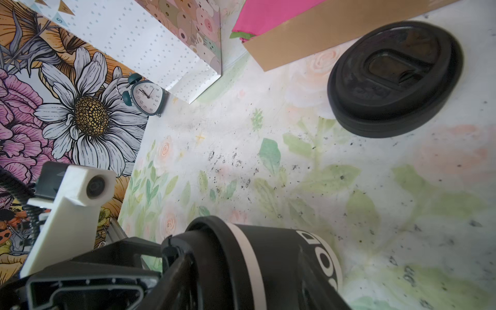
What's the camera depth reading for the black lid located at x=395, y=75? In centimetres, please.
~13.8 cm
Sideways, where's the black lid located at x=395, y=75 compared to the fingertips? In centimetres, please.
12.0 cm to the right
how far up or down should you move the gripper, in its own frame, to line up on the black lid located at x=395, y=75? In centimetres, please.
8.3 cm up
